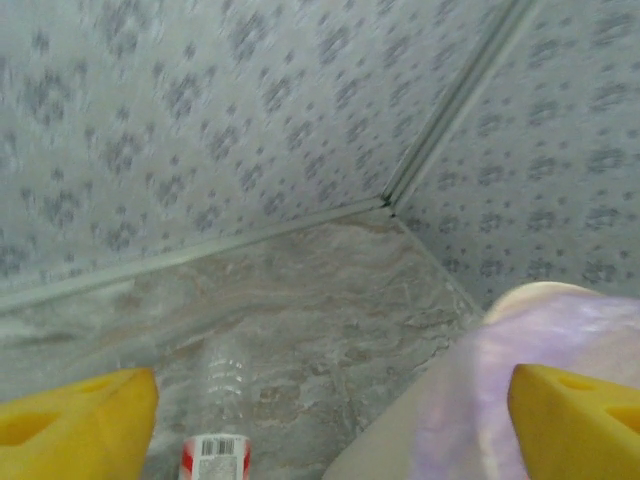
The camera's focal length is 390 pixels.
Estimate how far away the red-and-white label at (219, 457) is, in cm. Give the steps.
Real size ≈ 5.9 cm
Edges: (182, 457), (249, 457)
Apparent size = 249 − 182 = 67 px
Distance from the camera = focal length × real size / apparent size = 390 × 5.9 / 67 = 34.3 cm
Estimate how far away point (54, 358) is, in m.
0.40
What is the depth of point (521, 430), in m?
0.09
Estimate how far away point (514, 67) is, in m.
0.62
